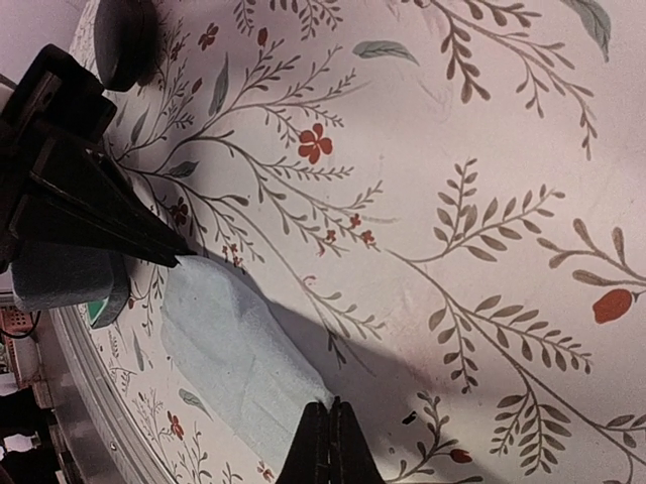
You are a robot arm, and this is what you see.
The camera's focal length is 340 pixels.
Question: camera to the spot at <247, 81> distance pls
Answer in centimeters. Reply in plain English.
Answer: The depth is 13.5 centimeters.

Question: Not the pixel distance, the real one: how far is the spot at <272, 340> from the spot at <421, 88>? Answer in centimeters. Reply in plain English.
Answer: Just about 9.9 centimeters.

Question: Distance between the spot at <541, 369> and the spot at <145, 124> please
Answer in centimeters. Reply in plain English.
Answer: Looks like 23.6 centimeters.

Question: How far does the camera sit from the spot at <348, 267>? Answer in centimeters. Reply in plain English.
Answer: It's about 10.7 centimeters away.

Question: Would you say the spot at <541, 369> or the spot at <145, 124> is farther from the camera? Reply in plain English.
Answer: The spot at <145, 124> is further.

